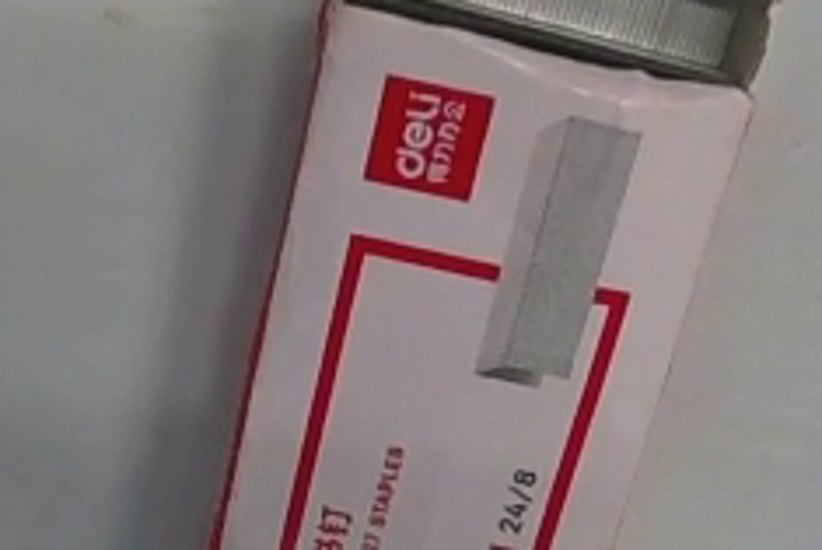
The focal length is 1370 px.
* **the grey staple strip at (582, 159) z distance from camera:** 4.7 inches.
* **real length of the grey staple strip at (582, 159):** 1.0 inches.
